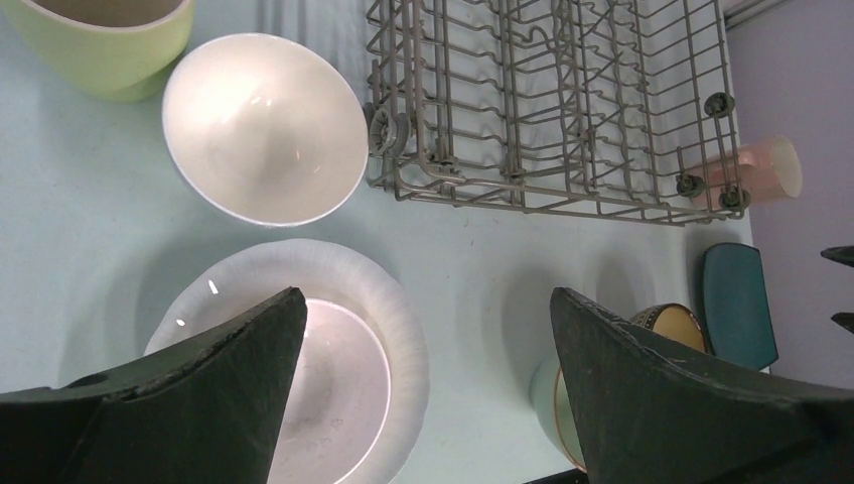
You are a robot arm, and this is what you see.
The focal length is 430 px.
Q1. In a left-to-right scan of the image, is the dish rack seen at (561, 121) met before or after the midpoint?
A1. after

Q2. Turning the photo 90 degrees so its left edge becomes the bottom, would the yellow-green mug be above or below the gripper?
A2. below

